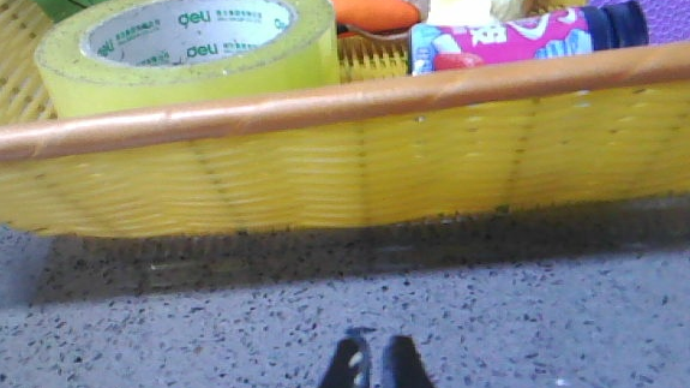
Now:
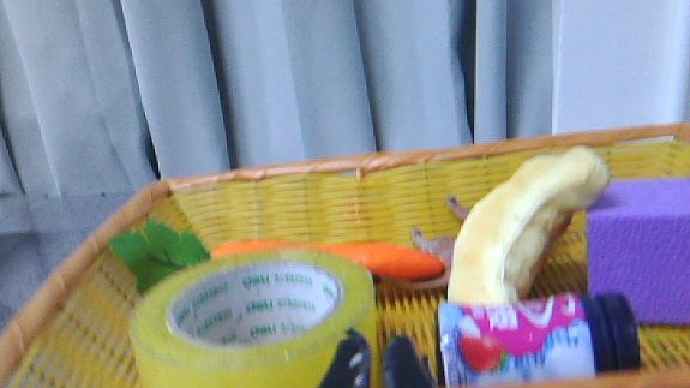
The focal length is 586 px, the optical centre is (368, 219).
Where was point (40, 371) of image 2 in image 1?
out of view
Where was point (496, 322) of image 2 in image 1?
[480, 37]
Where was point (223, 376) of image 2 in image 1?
[149, 96]
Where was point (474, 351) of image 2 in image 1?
[452, 65]
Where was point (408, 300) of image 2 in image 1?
[378, 57]
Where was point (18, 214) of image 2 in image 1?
out of view
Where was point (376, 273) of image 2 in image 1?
[340, 18]
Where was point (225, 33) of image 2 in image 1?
out of view
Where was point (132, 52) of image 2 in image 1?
out of view
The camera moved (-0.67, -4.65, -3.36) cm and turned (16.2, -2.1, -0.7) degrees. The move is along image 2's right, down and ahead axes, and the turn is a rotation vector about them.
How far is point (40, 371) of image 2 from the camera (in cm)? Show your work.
Same point in image 1: out of view, so can't triangulate
Estimated depth ≈ 24.5 cm
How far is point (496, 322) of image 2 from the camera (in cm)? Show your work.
Same point in image 1: (480, 37)
Lens distortion: small
Corrected for the turn = (480, 37) rotated by (-16.2, 2.1, 0.7) degrees = (498, 209)
Parallax in y = 209 − 322 = -113 px
Pixels from centre = 209 − 219 = -10 px
Depth = (focal length × move down − pixels from centre × move ahead) ÷ parallax = (586 × (-4.65) − (-10) × (-3.36)) ÷ (-113) = (-2724.9 − 33.6) ÷ (-113) = -2758.5 ÷ (-113) = 24.4 cm
